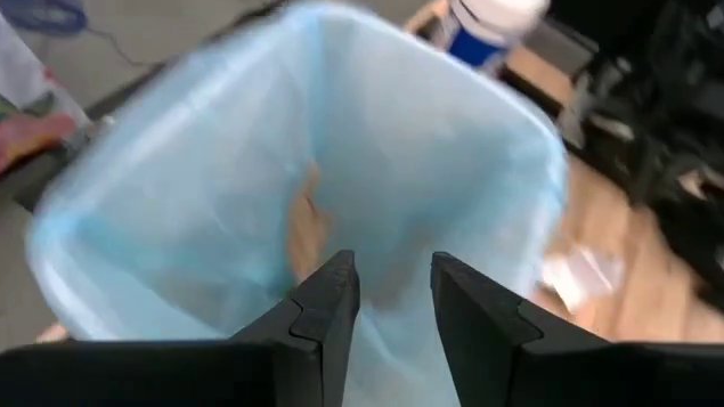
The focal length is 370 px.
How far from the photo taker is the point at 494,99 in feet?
0.748

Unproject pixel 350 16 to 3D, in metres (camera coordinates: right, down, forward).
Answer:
(-0.007, -0.116, 0.230)

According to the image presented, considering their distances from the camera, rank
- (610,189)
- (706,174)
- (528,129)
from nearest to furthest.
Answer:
(528,129) < (706,174) < (610,189)

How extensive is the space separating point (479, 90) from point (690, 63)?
39.5 centimetres

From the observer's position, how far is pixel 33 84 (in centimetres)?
92.8

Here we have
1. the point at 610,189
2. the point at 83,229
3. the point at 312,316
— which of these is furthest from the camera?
the point at 610,189

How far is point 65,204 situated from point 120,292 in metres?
0.038

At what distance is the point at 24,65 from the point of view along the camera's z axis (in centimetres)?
88.4

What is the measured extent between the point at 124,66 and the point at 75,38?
9.28 inches

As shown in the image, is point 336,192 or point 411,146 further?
point 336,192

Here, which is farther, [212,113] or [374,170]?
[374,170]

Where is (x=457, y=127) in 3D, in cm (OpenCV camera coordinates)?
(6.2, -5.0, 24.0)

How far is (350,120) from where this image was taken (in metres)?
0.260

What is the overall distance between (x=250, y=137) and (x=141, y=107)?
54 millimetres

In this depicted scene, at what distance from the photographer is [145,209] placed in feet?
0.530

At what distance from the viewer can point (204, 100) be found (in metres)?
0.173

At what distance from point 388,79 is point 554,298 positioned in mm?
414

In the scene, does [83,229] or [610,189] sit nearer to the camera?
[83,229]

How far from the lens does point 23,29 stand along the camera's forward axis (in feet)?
4.786

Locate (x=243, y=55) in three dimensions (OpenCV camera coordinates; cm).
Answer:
(-6.2, -7.7, 19.3)

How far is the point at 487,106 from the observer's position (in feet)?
0.755

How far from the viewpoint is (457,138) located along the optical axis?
243 mm

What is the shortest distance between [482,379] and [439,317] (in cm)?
2.5
